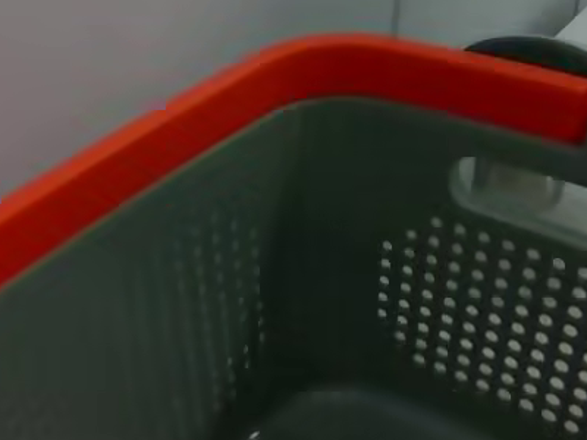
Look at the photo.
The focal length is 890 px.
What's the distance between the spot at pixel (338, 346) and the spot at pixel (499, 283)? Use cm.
Roughly 9.2 centimeters in a straight line.
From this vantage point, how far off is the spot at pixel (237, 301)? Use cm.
It's 38.2 centimeters away.
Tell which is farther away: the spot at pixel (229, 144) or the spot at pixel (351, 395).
The more distant is the spot at pixel (351, 395).
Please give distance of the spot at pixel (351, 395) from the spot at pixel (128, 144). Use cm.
It's about 20.4 centimeters.
